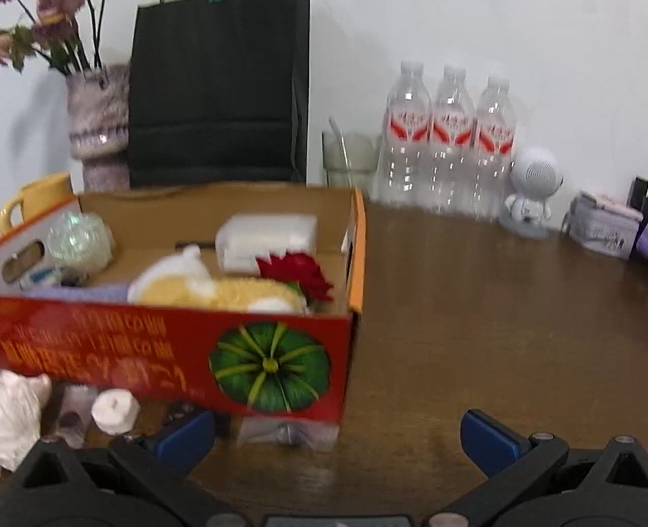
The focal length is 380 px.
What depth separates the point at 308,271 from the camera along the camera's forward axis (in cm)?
25.4

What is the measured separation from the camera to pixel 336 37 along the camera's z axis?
1.656 ft

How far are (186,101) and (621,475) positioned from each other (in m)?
0.556

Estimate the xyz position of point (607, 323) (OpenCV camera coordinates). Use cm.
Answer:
(28.1, 4.8, 29.6)

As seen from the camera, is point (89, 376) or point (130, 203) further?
point (130, 203)

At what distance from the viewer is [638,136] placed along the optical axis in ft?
1.520

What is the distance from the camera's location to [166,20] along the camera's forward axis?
0.424 metres

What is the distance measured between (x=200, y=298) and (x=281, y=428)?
82 mm

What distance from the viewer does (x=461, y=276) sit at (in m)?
0.363

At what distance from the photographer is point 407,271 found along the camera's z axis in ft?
1.195

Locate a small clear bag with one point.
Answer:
(287, 431)

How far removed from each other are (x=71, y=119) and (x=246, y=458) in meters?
0.588

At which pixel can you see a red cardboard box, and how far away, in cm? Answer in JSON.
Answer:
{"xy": [134, 342], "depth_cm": 17.2}

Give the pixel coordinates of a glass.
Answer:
[348, 158]

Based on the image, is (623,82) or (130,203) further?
(623,82)

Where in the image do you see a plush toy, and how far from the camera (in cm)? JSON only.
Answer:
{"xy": [216, 286], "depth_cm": 20.8}

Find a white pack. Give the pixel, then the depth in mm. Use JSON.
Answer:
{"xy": [267, 235], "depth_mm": 327}

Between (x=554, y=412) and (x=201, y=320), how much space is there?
21.5 centimetres

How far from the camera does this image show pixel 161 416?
0.185 meters

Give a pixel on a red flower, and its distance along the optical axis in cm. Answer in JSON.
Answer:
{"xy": [295, 273], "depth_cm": 25.2}

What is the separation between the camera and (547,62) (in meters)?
0.457

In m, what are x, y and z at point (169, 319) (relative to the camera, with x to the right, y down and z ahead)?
(-0.072, 0.024, 0.163)

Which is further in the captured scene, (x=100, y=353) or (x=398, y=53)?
(x=398, y=53)
